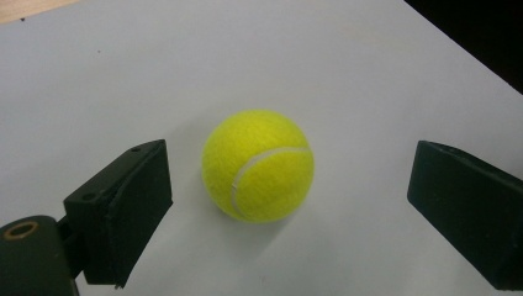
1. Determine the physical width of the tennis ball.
Around 5.9 cm, I'd say.
